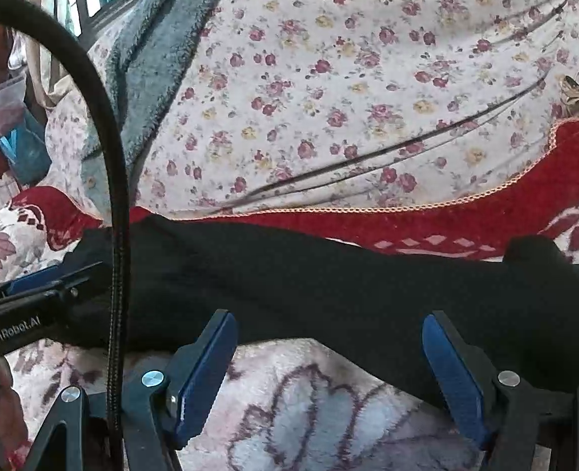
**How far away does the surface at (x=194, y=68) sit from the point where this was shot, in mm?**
The depth is 511 mm.

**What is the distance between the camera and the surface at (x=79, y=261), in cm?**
The surface at (x=79, y=261) sits about 38.5 cm away.

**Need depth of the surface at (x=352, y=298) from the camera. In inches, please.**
It's about 7.8 in away.

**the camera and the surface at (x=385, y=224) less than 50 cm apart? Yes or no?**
yes

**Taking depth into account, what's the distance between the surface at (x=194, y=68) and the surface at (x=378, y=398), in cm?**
59.2 cm

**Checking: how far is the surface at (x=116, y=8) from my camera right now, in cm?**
84.7 cm, roughly.

